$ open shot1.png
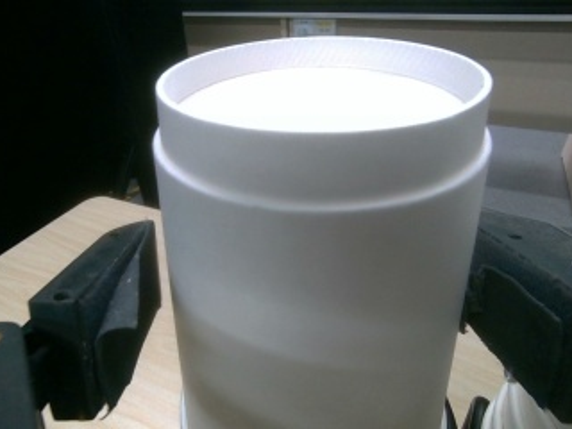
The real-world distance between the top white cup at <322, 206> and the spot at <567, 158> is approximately 2.15 m.
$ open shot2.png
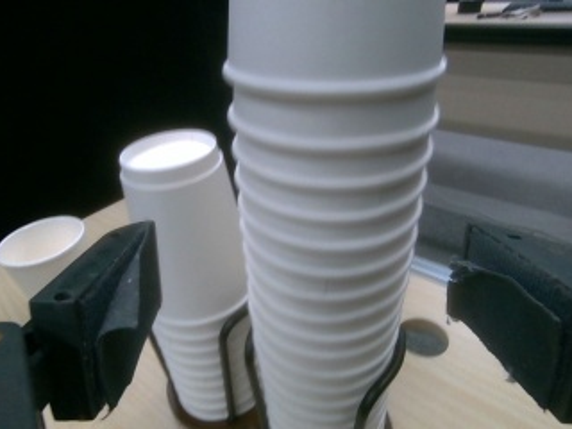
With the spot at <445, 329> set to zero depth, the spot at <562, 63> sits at 0.91 m.
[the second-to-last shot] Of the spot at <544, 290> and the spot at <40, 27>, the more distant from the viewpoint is the spot at <40, 27>.
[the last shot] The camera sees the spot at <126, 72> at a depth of 0.97 m.
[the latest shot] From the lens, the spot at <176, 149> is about 0.23 m away.
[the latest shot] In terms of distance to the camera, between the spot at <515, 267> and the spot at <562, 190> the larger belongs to the spot at <562, 190>.
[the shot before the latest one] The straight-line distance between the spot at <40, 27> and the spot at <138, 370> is 0.86 m.
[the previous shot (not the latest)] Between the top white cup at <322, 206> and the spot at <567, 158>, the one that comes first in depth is the top white cup at <322, 206>.
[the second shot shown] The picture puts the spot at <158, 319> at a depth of 0.27 m.
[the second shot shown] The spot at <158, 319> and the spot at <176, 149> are 0.12 m apart.
